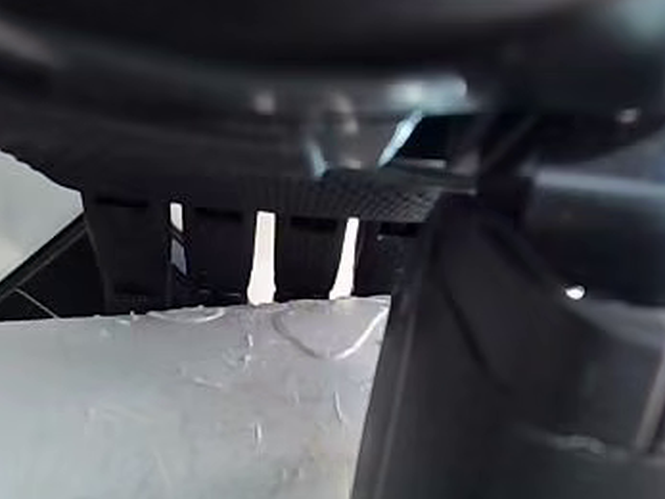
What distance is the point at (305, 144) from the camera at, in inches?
2.4 inches
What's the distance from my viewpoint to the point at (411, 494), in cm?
5.3 centimetres
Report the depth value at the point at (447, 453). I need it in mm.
49 millimetres
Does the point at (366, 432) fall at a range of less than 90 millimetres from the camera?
yes
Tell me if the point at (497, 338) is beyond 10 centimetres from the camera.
no
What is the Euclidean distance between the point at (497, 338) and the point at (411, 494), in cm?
1.8 centimetres
